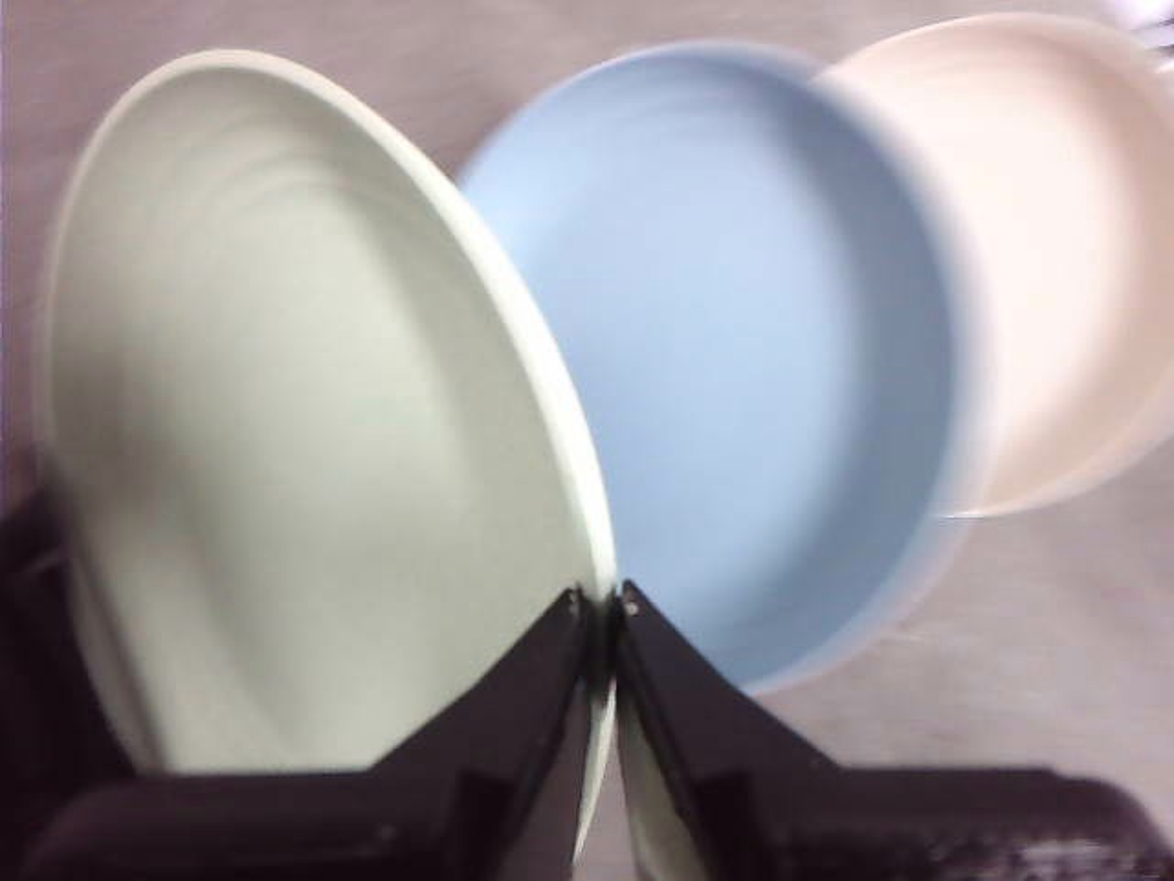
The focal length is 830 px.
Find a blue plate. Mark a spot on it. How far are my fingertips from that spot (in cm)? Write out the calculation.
Where the fingertips would meet: at (600, 609), depth ≈ 13.3 cm
Blue plate: at (727, 256), depth ≈ 26.4 cm
Forward = object depth − fingertip depth = 26.4 − 13.3 = 13.1 cm
Right of the fingertips ≈ 4.0 cm
Down from the fingertips ≈ -8.6 cm
Total distance = √(forward² + right² + down²) = √(13.1² + 4.0² + (-8.6)²) = 16.2 cm
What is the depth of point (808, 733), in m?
0.352
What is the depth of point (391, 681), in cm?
17.6
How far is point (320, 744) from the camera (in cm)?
19.1
